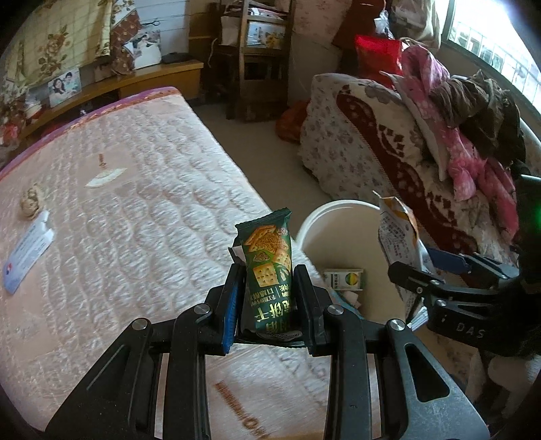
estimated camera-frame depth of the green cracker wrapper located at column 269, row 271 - 0.094 meters
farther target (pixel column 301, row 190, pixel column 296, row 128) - pixel column 296, row 128
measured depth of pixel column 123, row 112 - 0.372 meters
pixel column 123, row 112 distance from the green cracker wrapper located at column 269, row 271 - 0.538 meters
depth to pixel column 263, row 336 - 0.082 meters
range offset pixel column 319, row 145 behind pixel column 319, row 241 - 0.384 meters
